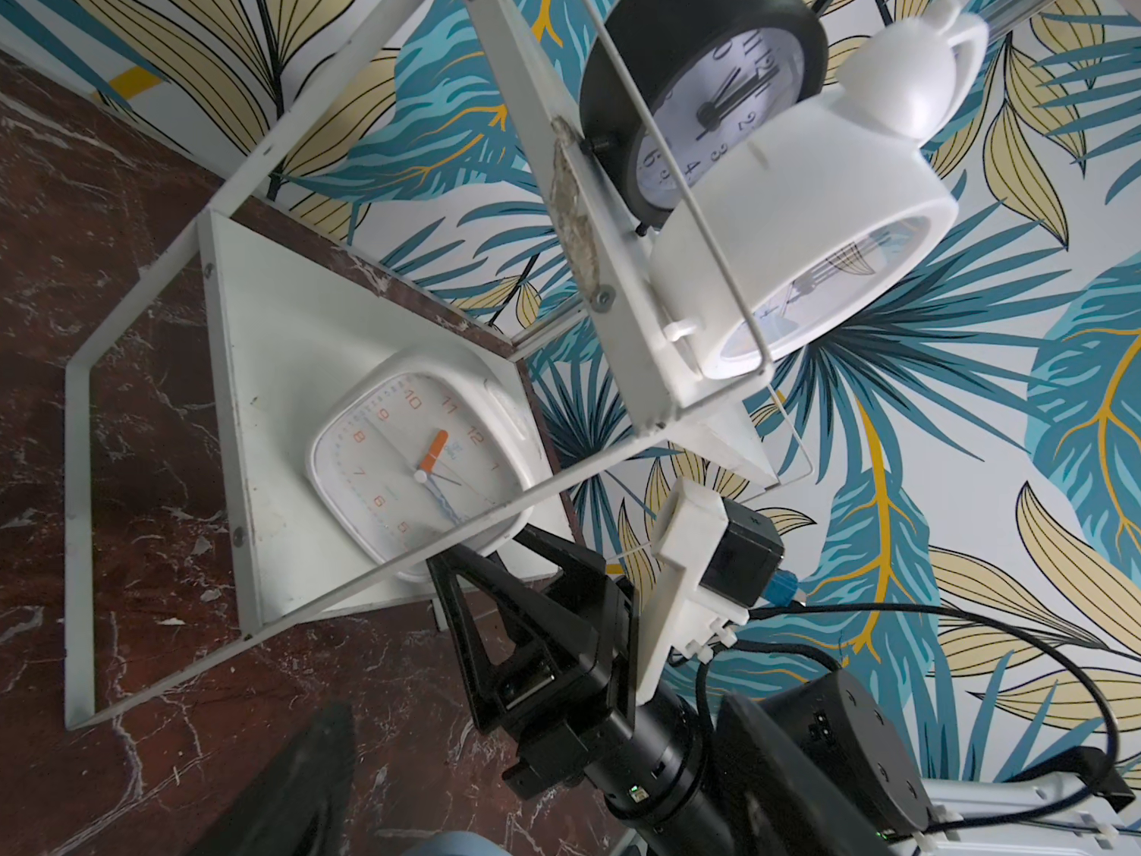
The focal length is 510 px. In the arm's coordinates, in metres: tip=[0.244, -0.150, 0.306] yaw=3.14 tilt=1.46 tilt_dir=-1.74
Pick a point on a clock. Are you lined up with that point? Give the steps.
Clock: at (426, 448)
Spot straight below the gripper: below the image
Gap right in the image ≈ 0.014 m
Gap up in the image ≈ 0.133 m
Image right, in the arm's axes = (cos(yaw), sin(yaw)) = (cos(3.14), sin(3.14)) = (-1.000, 0.002)
Image up, in the arm's axes = (-sin(yaw), cos(yaw)) = (-0.002, -1.000)
Move = gap right × image right + gap up × image up = 0.014 × (-1.000, 0.002) + 0.133 × (-0.002, -1.000) = (-0.014, -0.133) m
New position = tip + move = (0.244, -0.150) + (-0.014, -0.133) = (0.230, -0.283) m
Distance to move = √((-0.014)² + (-0.133)²) = 0.134 m
Lined up (within 0.02 m)? 0.134 ≥ 0.02, so no
